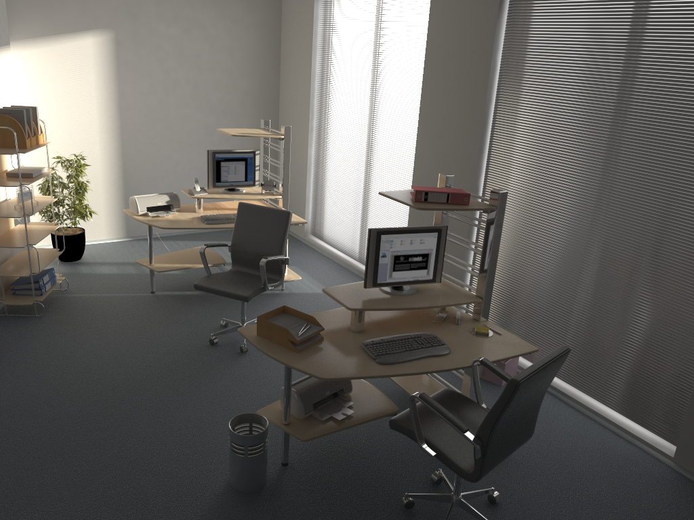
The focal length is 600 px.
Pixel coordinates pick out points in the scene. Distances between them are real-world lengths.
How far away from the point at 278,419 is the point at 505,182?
8.32ft

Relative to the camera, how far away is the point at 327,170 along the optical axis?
6.92m

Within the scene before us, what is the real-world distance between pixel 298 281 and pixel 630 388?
3.32 metres

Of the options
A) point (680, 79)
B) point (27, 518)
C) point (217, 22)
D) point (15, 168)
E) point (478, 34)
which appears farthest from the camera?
point (217, 22)

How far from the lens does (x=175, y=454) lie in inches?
138

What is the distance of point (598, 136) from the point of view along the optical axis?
393 centimetres

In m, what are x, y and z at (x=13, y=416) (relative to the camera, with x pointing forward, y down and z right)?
(3.74, 0.98, -2.08)

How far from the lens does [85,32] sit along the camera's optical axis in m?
6.22

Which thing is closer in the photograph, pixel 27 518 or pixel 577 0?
pixel 27 518

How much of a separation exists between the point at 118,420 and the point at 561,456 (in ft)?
9.08

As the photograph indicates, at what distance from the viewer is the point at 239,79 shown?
7.24 metres

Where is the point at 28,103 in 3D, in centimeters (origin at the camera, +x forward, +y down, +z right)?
(615, -160, -326)

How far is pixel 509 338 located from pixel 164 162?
4955 millimetres

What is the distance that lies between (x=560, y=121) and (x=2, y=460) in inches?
160

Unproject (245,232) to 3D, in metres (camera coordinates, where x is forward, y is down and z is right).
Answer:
(4.90, -0.22, -0.83)

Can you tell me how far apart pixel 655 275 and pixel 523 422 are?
1.52 meters

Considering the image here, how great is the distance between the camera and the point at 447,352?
10.9 ft

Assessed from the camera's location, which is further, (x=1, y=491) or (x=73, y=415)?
(x=73, y=415)

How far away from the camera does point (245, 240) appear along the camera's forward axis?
16.1 ft

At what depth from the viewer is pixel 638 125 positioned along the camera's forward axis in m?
3.69

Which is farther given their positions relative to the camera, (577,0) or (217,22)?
(217,22)

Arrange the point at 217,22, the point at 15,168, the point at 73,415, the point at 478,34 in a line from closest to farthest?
1. the point at 73,415
2. the point at 478,34
3. the point at 15,168
4. the point at 217,22

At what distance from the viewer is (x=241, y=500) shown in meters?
3.18
